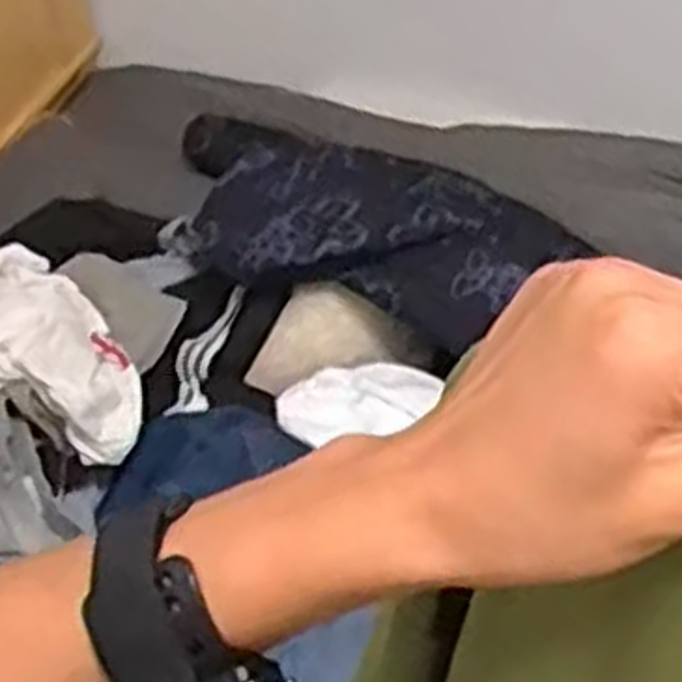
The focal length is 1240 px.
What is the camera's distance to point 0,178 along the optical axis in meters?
1.877

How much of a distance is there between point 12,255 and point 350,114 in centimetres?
77.4

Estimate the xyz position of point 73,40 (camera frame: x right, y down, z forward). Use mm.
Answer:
(-437, -493, 1980)

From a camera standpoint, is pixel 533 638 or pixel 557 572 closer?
pixel 557 572

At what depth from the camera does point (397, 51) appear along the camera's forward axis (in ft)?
6.658

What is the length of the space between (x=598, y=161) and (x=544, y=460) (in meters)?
1.808

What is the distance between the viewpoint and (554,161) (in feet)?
6.873

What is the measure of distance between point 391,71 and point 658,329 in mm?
1791

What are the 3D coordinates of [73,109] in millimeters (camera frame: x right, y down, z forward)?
(-438, -380, 1993)

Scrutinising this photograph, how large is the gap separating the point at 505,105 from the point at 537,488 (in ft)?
5.992

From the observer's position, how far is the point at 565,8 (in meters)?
2.014

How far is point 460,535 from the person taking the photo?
13.71 inches

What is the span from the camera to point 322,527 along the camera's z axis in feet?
1.165

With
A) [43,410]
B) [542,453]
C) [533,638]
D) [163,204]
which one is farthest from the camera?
[163,204]

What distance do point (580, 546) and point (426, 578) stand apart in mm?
44

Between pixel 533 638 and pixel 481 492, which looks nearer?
pixel 481 492

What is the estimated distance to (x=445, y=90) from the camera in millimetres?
2063

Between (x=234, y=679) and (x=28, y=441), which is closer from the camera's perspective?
(x=234, y=679)

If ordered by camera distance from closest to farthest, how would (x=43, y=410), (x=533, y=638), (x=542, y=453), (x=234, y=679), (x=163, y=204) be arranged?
1. (x=542, y=453)
2. (x=234, y=679)
3. (x=533, y=638)
4. (x=43, y=410)
5. (x=163, y=204)

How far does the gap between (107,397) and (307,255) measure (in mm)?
306

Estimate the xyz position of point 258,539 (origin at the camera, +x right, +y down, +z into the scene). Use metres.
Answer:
(-0.024, 0.056, 0.360)

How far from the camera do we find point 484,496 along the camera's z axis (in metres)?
0.342

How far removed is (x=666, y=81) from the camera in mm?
2032
